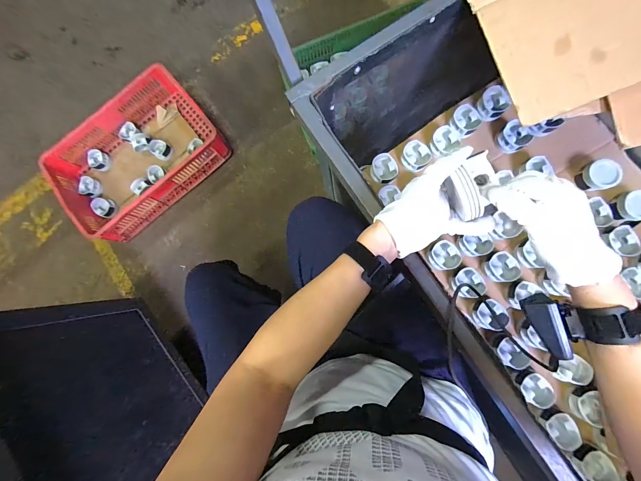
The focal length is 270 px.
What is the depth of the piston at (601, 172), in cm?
70.5
